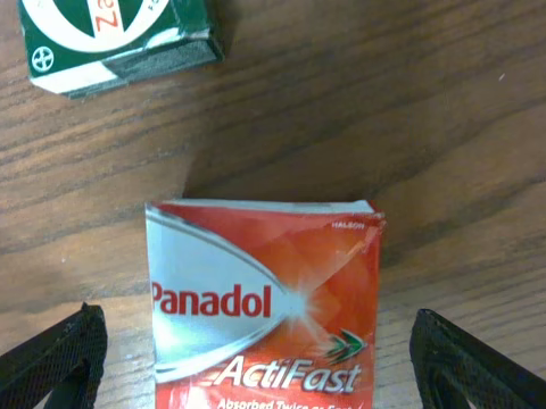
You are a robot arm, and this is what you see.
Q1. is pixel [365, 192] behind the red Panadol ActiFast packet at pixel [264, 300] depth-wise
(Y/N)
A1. Y

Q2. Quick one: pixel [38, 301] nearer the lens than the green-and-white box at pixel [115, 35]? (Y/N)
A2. N

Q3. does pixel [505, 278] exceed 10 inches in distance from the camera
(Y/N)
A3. N

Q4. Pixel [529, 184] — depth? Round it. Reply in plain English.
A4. 5 inches, roughly.

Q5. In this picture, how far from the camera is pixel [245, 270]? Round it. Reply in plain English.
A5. 4 inches.

